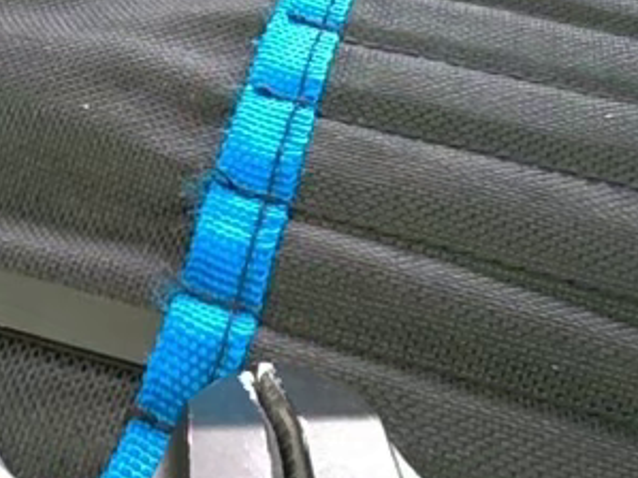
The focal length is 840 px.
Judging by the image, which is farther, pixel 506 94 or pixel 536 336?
pixel 506 94

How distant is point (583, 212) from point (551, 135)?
0.056 ft

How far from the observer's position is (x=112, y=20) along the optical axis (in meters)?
0.143

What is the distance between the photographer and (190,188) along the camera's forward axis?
12.2 cm

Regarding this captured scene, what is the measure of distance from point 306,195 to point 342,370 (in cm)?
2.6

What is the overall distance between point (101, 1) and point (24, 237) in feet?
0.171

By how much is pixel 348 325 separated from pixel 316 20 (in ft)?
0.203

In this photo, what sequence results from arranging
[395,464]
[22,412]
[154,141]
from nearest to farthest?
[395,464] → [22,412] → [154,141]

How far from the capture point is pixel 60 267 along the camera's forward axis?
0.112 meters

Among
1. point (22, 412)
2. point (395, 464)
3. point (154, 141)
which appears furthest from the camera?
point (154, 141)

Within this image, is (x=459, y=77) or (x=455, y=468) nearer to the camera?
(x=455, y=468)

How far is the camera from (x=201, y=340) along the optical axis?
0.347 ft

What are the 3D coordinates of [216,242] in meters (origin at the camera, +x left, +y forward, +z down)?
(0.014, 0.115, 0.000)

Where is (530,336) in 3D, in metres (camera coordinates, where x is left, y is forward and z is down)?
(-0.027, 0.115, 0.013)

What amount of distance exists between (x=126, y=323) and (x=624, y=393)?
65 mm

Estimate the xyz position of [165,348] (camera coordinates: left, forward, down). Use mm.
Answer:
(20, 105, 14)

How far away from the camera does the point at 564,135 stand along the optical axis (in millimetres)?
141

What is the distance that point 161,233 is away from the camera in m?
0.117

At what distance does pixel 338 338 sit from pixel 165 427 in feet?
0.089

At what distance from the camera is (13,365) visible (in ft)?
0.336

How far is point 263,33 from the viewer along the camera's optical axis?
5.81 inches

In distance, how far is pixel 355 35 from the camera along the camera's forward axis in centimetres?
15.2
